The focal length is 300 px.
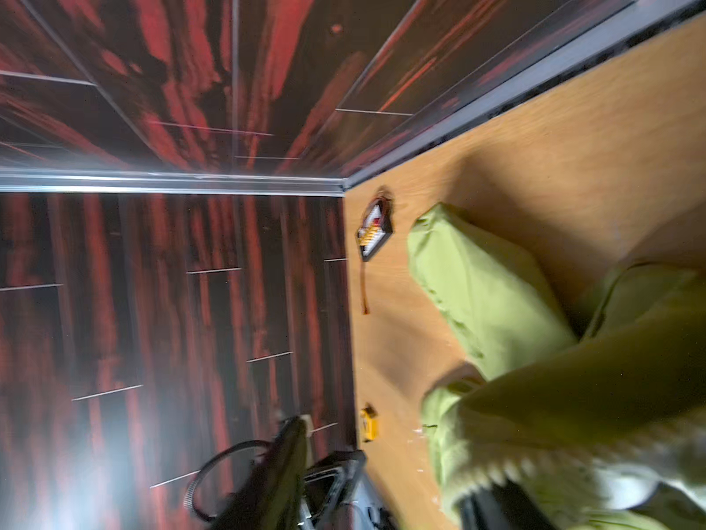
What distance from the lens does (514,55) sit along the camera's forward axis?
10.51 inches

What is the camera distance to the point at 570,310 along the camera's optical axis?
0.842ft

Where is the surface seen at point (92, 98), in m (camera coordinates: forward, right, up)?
(0.305, -0.251, 0.151)

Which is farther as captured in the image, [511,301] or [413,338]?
[413,338]

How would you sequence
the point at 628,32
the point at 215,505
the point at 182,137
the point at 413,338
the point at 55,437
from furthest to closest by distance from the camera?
1. the point at 215,505
2. the point at 55,437
3. the point at 413,338
4. the point at 182,137
5. the point at 628,32

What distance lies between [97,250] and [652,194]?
0.903m

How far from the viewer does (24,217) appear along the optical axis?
638 mm

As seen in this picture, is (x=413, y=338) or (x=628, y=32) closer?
(x=628, y=32)

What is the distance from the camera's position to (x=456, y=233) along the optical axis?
0.966 feet

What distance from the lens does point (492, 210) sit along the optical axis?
0.331 meters

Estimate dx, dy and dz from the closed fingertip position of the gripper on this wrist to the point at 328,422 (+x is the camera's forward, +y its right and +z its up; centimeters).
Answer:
(79.3, -7.4, -38.8)

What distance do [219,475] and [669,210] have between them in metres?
0.979

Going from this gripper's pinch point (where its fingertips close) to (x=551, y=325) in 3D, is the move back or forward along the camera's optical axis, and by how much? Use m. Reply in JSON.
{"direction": "forward", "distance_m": 0.138}

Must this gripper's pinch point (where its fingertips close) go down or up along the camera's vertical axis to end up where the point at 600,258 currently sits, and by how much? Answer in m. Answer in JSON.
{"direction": "up", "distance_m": 0.055}

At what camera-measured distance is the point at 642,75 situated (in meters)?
0.196

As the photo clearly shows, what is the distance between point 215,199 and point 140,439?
546 mm

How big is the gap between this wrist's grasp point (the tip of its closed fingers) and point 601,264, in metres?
0.248

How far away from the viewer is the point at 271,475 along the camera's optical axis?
2.96 inches

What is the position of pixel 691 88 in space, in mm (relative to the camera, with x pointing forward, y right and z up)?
(174, 221, 108)

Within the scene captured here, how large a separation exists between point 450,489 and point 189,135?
0.475 m

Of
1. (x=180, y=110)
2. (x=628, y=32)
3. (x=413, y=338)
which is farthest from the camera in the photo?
(x=413, y=338)

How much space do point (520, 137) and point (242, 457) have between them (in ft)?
2.992

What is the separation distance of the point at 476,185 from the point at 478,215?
3.4 centimetres

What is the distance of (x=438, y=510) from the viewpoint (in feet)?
1.608

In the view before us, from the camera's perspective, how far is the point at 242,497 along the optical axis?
6.7 cm

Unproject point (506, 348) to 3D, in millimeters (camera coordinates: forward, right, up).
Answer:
(269, 146, -74)

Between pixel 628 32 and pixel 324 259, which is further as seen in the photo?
pixel 324 259
